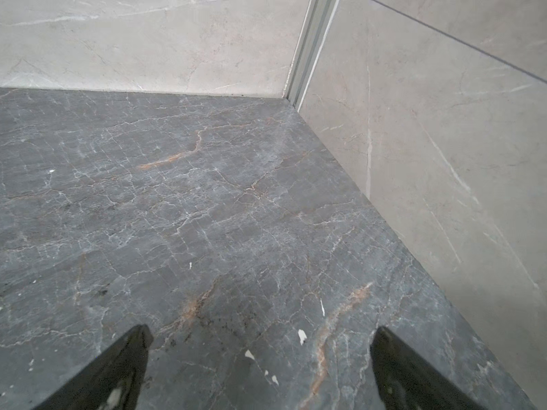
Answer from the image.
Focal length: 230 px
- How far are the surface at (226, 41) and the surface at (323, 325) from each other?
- about 16.5 inches
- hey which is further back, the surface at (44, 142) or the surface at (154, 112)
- the surface at (154, 112)
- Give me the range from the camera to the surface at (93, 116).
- about 11.8 inches
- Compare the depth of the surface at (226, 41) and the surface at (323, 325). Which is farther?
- the surface at (226, 41)
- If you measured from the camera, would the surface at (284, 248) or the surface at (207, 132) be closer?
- the surface at (284, 248)
